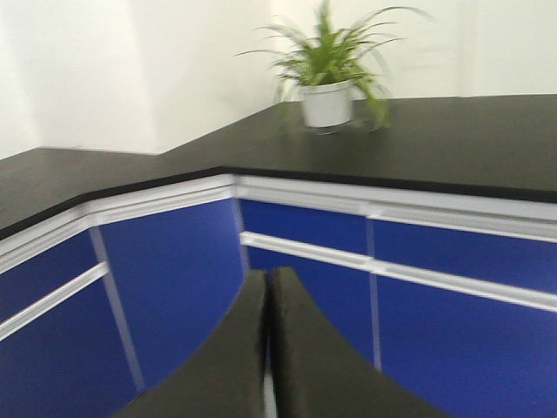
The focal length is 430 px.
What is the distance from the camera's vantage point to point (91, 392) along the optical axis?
117.0cm

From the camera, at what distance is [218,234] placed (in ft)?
3.900

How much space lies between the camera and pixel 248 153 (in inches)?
45.61

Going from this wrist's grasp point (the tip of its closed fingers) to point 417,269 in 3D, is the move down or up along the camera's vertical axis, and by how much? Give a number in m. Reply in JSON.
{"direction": "down", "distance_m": 0.146}

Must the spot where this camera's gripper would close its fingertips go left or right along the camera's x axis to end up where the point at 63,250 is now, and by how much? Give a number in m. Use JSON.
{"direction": "left", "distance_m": 0.509}

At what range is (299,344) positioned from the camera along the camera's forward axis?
0.257 ft

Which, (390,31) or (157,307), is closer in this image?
(157,307)

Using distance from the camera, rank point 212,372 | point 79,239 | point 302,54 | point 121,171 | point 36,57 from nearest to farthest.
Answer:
point 212,372 → point 79,239 → point 121,171 → point 302,54 → point 36,57

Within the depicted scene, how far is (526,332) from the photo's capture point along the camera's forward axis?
84.3 cm

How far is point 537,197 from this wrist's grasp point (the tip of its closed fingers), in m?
0.742

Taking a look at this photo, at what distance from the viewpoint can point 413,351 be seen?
1.022 meters

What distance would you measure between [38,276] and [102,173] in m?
0.316

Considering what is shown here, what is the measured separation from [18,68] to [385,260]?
1428 mm

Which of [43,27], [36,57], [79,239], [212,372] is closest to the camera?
[212,372]

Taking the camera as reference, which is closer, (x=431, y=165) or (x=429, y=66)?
(x=431, y=165)

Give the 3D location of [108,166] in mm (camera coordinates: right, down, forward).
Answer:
(-471, -63, 1247)

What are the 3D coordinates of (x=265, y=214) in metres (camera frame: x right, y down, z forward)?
(-0.011, 0.070, 1.129)

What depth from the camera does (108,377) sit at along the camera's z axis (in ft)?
3.965

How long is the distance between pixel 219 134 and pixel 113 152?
34.6cm

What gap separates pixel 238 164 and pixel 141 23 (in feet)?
1.581

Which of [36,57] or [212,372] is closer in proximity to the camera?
[212,372]

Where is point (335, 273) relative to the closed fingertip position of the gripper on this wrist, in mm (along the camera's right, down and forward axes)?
(163, 182, 950)

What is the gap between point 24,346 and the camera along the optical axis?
1.002 metres

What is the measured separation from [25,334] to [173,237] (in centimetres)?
40.6

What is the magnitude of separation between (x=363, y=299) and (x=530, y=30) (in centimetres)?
91.6

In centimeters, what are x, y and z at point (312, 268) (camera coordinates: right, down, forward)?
(10.9, 20.9, 111.1)

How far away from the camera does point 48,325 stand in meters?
1.044
